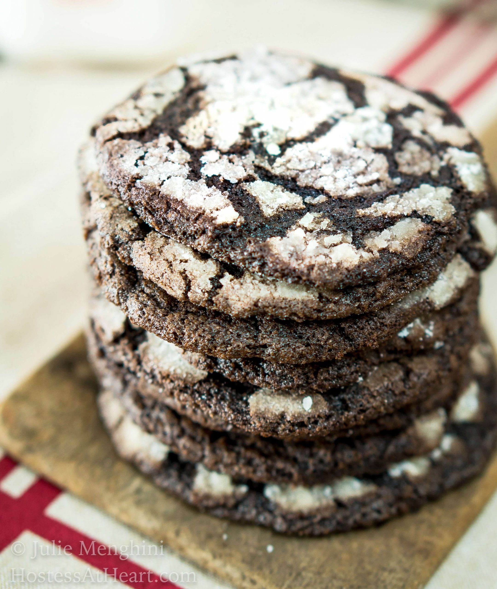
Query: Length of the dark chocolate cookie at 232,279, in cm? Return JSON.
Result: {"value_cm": 7.2}
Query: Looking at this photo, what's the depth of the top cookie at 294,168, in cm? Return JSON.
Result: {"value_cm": 19.1}
